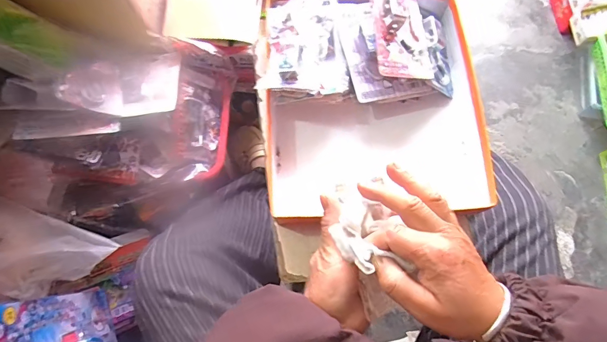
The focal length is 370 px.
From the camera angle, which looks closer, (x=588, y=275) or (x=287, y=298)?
(x=287, y=298)

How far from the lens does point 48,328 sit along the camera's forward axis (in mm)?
464

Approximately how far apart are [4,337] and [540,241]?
0.627 m

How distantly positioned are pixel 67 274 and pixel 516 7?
122.5cm

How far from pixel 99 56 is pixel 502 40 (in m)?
1.050

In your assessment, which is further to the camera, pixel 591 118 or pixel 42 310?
pixel 591 118

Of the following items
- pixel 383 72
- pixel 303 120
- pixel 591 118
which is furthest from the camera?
pixel 591 118

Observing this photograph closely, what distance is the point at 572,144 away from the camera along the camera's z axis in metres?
0.903

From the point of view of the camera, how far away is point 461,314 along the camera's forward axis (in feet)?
0.859

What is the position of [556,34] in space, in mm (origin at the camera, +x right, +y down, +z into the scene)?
(708, -383, 986)

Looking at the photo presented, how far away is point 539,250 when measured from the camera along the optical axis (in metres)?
0.453

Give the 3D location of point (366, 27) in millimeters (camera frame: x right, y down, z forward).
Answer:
(81, -181, 465)

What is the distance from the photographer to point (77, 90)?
1.733 feet

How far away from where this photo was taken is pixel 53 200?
1.888ft

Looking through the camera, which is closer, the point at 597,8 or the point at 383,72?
the point at 383,72

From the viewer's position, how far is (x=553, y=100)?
937mm

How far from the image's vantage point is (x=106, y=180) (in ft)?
1.886

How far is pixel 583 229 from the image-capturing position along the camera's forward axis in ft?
2.730

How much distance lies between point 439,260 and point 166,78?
19.56 inches

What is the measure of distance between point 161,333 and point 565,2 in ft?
3.933

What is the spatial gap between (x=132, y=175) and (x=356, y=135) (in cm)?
35.1

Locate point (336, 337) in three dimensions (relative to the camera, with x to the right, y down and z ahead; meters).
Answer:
(0.025, 0.122, 0.263)

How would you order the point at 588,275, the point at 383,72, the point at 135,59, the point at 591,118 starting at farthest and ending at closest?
1. the point at 591,118
2. the point at 588,275
3. the point at 135,59
4. the point at 383,72
